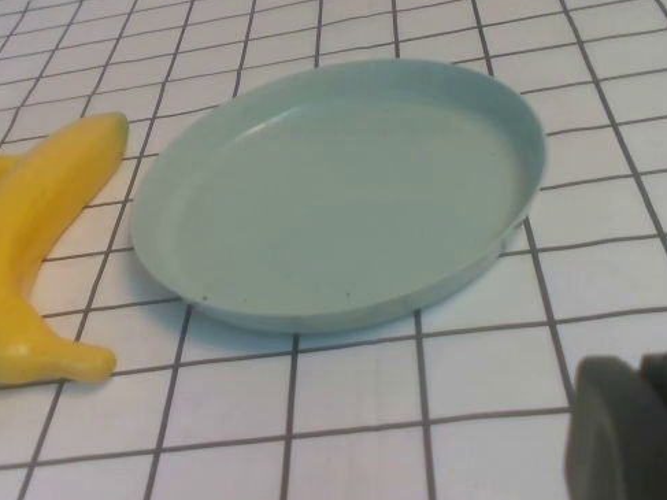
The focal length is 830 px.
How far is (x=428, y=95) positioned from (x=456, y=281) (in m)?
0.152

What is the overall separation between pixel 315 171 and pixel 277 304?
9.7cm

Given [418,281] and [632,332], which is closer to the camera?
[632,332]

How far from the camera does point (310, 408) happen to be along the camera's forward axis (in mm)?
313

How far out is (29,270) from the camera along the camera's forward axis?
1.309 feet

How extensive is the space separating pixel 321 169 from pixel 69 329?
14.7cm

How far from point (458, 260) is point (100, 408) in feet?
0.526

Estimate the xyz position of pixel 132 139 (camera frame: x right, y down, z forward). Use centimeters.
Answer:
(-12.1, -6.7, 49.9)

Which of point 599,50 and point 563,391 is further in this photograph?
point 599,50

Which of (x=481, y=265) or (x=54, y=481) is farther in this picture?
(x=481, y=265)

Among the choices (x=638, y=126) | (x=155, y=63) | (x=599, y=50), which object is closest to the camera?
(x=638, y=126)

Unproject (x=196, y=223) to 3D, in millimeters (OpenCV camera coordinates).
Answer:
(-68, -13, 413)

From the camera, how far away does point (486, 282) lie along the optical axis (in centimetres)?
34.5

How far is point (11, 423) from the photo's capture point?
34.0cm

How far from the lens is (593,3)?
0.511 metres

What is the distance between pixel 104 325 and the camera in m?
0.375

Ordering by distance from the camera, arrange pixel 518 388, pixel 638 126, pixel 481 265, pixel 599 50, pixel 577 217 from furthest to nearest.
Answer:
pixel 599 50, pixel 638 126, pixel 577 217, pixel 481 265, pixel 518 388

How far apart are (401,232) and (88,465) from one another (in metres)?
0.165

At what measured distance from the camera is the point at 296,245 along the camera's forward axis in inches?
15.12

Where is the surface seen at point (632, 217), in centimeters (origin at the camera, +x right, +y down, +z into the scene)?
(12.7, -1.4, 35.9)

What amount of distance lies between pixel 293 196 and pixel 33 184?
0.422ft

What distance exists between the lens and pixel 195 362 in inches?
13.60

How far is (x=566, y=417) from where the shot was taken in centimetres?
28.8
